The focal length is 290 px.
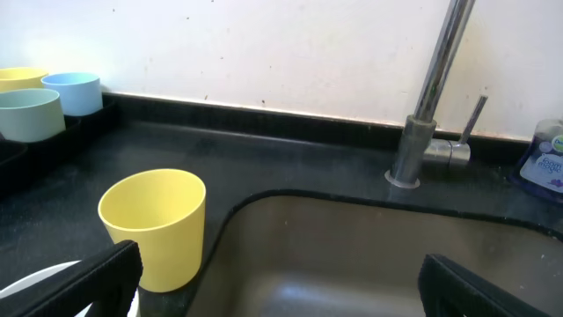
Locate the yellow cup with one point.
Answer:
[157, 224]

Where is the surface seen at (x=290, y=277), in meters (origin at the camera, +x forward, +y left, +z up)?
(0.296, -0.011, -0.120)

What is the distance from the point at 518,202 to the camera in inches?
15.22

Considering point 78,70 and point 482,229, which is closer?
point 482,229

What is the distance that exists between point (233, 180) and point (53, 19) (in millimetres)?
399

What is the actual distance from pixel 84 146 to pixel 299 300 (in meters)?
0.378

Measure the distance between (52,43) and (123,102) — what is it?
0.476ft

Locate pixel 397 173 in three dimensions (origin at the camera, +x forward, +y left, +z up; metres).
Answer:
(0.399, -0.163, -0.017)

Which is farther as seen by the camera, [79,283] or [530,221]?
[530,221]

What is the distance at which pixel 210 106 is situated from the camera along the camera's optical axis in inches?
18.98

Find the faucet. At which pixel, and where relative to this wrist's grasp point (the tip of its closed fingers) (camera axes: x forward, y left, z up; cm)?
(435,97), offset (25.5, -19.1, 11.3)

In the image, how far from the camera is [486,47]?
1.337 feet

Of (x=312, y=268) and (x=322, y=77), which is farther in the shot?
(x=322, y=77)

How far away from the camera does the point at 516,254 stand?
340mm

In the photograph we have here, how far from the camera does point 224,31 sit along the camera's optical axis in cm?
43.3

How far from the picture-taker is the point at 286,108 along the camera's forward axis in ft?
1.579

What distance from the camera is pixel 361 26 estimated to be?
40.8 centimetres

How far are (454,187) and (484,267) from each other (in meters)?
0.115

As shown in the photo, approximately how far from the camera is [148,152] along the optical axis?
0.429 metres
